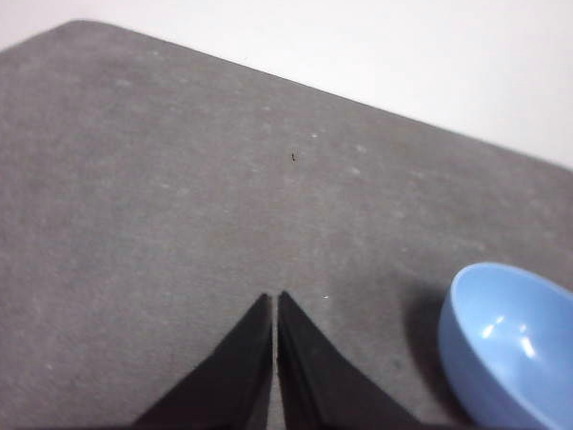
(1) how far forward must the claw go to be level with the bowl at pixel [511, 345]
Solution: 14.9 cm.
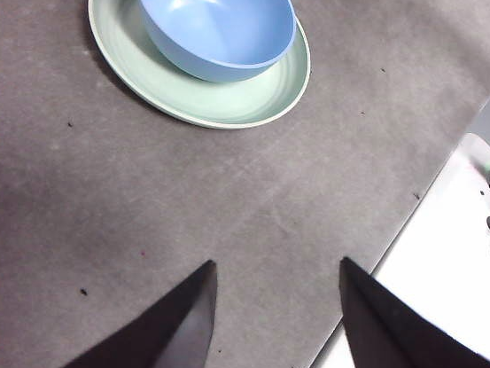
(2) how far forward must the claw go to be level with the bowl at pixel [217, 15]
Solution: 32.3 cm.
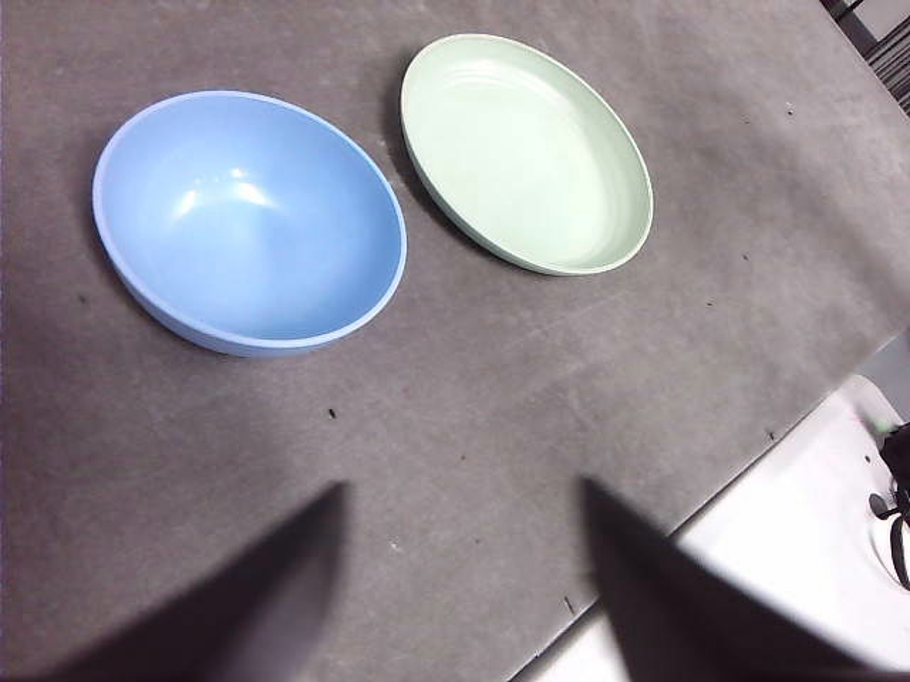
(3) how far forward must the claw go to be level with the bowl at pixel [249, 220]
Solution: 23.5 cm.
